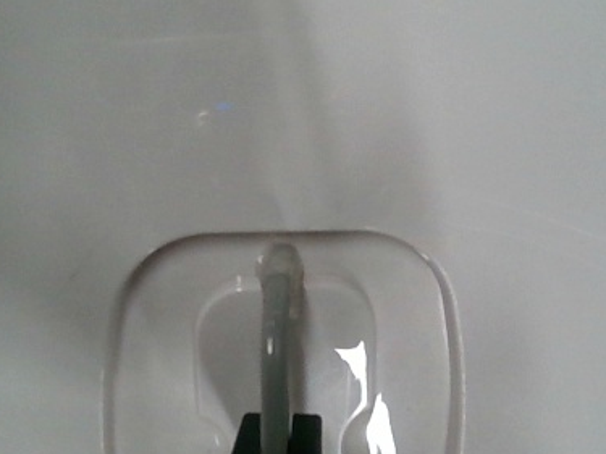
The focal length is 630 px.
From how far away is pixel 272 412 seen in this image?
14.4 centimetres

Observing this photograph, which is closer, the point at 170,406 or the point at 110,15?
the point at 110,15

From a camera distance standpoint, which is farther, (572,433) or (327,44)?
(572,433)

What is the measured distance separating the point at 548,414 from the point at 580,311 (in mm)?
31

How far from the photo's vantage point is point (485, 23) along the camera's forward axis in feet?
0.49

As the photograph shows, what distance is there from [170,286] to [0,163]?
51mm

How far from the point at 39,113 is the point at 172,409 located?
8.3 centimetres

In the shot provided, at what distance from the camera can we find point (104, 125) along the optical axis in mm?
152

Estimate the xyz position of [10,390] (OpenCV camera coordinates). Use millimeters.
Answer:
(-77, 43, 166)

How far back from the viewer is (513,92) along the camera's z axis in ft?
0.50

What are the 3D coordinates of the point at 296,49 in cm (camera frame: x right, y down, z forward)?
(-0.1, -4.2, 14.8)

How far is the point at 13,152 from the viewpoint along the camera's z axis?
0.501ft

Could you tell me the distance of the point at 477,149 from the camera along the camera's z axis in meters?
0.16

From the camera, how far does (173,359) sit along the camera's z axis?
166 millimetres

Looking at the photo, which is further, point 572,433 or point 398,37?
point 572,433

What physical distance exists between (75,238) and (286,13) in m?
0.08

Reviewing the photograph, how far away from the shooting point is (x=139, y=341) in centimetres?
16.6

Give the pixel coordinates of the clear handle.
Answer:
(281,327)
